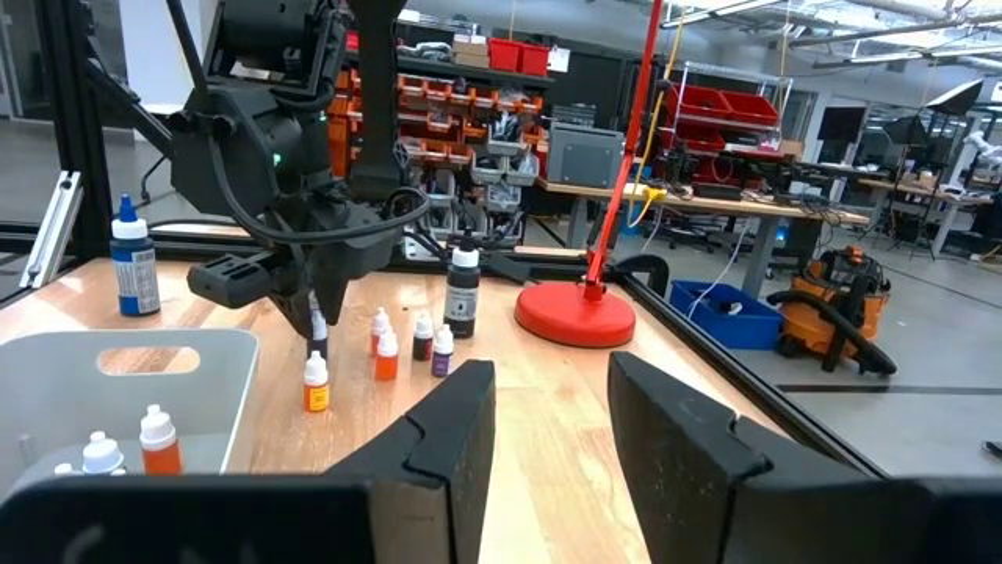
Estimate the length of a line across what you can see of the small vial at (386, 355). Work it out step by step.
Physical size ~ 4.4 cm
Endpoints: (385, 380), (389, 330)
Size in pixels = sqrt((389 - 385)**2 + (380 - 330)**2) = 50 px
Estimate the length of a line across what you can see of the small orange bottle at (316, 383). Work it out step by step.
Physical size ~ 4.6 cm
Endpoints: (316, 351), (316, 411)
Size in pixels = 411 - 351 = 60 px
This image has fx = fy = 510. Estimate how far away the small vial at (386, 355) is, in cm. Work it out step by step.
Distance from the camera = focal length * physical size / size in pixels = 510 * 4.4 / 50 = 44.9 cm
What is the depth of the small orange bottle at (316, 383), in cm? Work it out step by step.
Distance from the camera = focal length * physical size / size in pixels = 510 * 4.6 / 60 = 39.1 cm
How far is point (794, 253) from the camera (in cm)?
349.7
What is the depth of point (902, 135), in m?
4.271
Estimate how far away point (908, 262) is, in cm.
508.8
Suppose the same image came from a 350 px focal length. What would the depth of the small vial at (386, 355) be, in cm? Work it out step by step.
Distance from the camera = focal length * physical size / size in pixels = 350 * 4.4 / 50 = 30.8 cm
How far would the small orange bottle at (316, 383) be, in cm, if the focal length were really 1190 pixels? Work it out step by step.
Distance from the camera = focal length * physical size / size in pixels = 1190 * 4.6 / 60 = 91.2 cm
